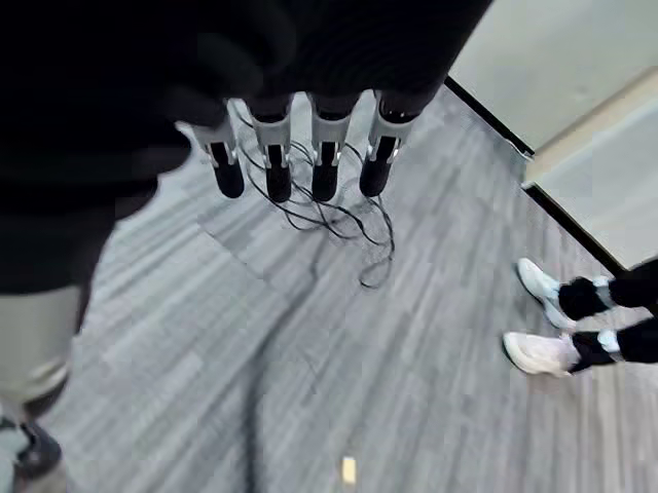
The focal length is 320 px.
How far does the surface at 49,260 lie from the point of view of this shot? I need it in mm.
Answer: 86 millimeters.
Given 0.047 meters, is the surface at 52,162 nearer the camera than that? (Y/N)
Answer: N.
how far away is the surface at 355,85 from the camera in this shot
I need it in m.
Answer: 0.078 meters.
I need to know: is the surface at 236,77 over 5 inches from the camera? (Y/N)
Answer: N.
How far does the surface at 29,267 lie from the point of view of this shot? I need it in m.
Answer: 0.085 meters.
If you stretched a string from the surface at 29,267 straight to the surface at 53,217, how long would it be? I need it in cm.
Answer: 2.1 centimeters.
